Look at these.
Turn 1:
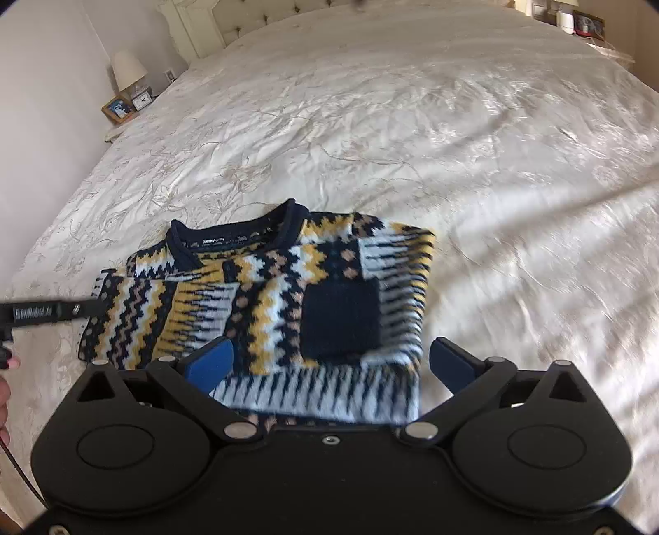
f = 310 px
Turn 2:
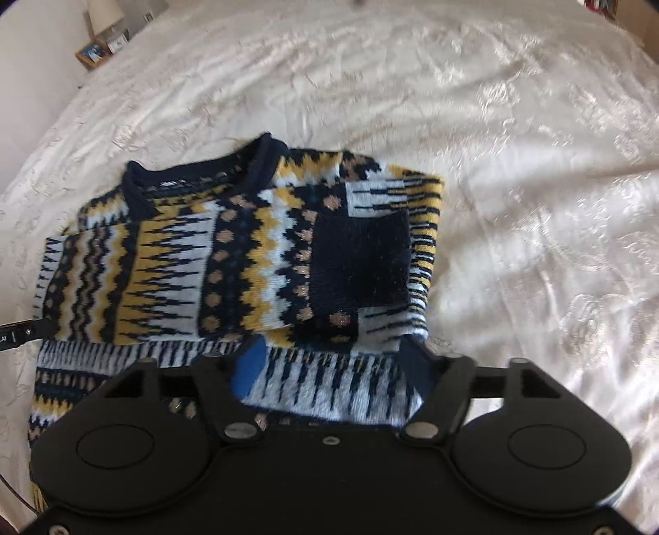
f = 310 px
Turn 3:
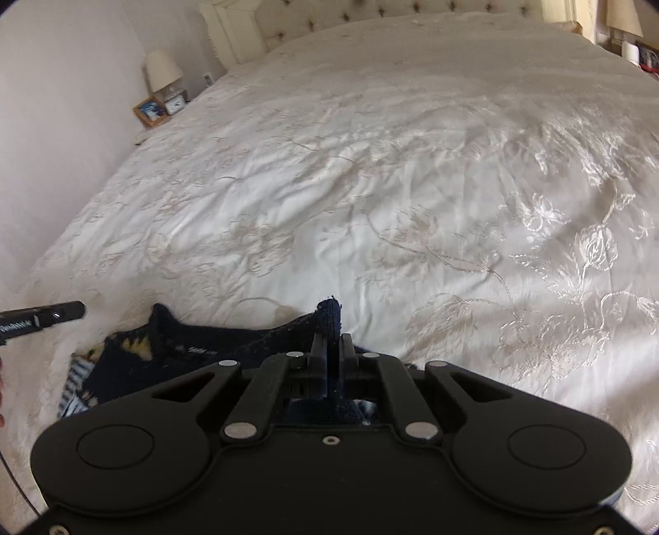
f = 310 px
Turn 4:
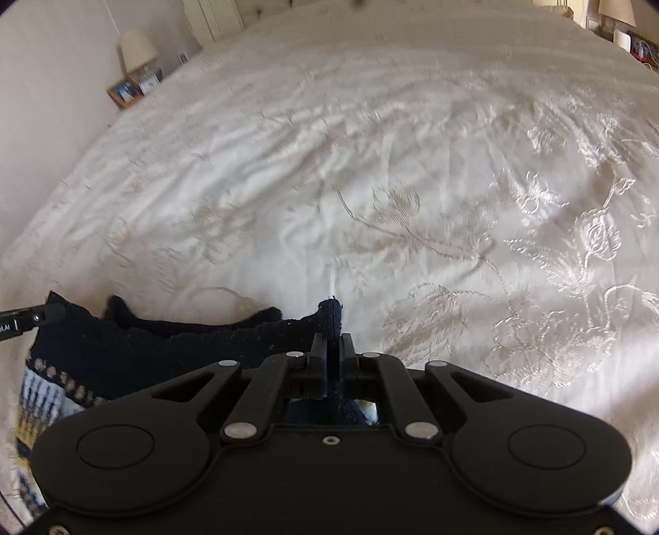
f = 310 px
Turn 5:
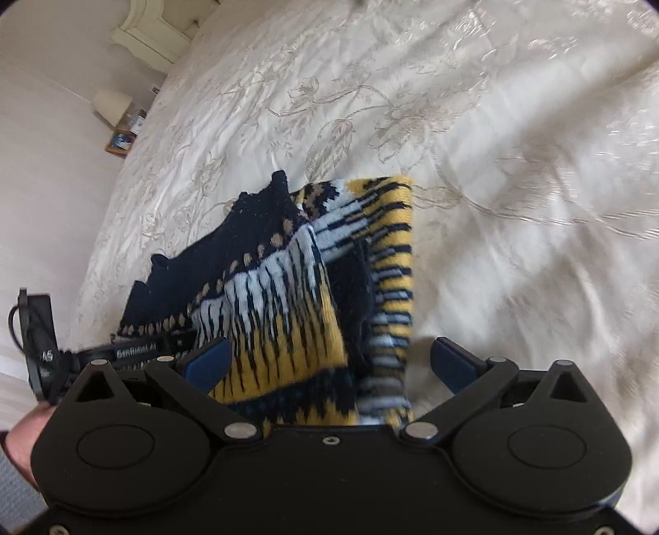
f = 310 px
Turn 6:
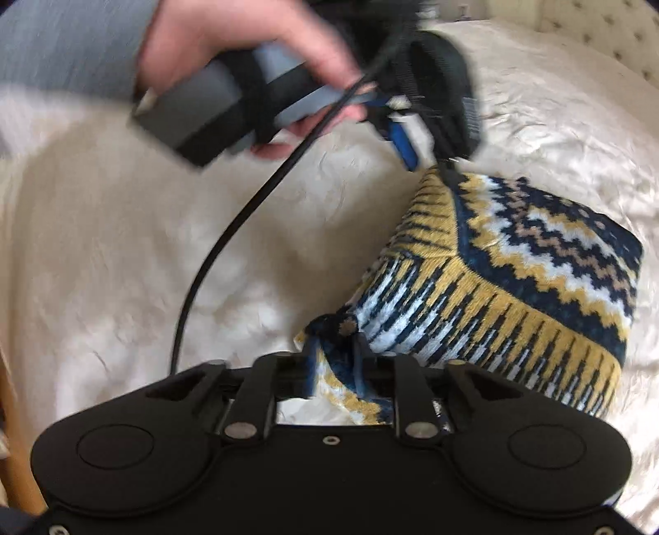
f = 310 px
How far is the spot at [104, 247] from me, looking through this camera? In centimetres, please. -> About 22 cm from the camera.
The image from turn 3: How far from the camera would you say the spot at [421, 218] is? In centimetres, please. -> Around 28 cm.
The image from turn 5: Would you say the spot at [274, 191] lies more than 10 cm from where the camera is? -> yes
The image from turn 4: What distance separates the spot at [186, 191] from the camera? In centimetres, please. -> The depth is 33 cm.
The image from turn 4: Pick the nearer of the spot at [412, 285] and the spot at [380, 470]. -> The spot at [380, 470] is the nearer one.
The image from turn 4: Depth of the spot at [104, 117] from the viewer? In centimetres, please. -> About 113 cm from the camera.
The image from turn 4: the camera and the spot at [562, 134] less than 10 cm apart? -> no
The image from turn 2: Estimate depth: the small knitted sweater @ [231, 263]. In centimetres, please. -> The camera is 20 cm from the small knitted sweater @ [231, 263].
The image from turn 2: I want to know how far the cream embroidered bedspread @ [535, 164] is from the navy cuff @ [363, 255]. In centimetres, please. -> Close to 18 cm.
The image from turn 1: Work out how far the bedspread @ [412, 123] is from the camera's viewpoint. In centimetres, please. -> 41 cm.
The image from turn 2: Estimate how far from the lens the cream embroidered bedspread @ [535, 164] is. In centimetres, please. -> Maybe 21 cm.
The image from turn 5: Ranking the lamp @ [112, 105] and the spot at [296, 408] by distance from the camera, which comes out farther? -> The lamp @ [112, 105] is further.
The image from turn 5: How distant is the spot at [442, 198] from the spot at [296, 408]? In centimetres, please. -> Roughly 14 cm in a straight line.
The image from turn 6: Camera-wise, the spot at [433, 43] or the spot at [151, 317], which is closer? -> It looks like the spot at [433, 43] is nearer.
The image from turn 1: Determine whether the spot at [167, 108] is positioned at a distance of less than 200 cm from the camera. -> yes
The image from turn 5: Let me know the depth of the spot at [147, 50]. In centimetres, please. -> Approximately 102 cm.
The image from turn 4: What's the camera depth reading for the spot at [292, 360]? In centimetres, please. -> Estimated at 10 cm.
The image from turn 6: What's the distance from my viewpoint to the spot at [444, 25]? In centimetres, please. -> Depth: 64 cm.
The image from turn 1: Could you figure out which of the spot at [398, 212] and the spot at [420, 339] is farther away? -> The spot at [398, 212] is more distant.
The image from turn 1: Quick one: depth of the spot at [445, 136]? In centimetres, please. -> It's roughly 37 cm from the lens.
